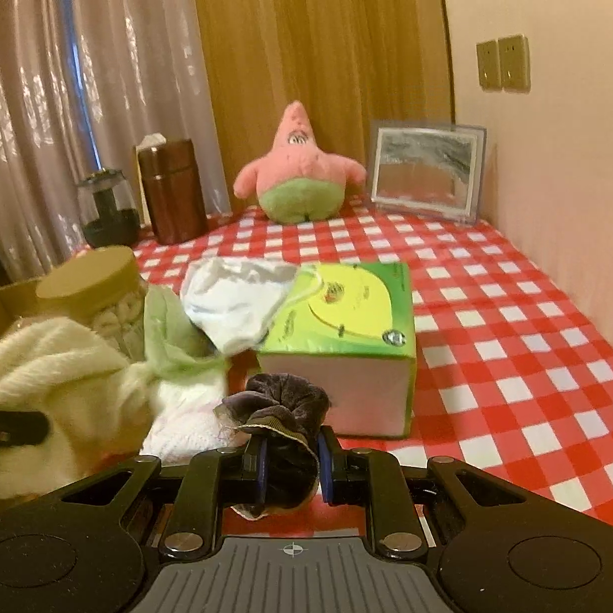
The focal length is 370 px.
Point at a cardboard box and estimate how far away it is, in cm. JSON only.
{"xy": [341, 331], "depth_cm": 22.7}
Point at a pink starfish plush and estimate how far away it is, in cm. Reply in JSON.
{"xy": [297, 181], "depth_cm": 58.3}
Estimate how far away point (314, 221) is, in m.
0.64
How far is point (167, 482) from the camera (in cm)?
8.1
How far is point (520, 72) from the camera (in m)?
0.34
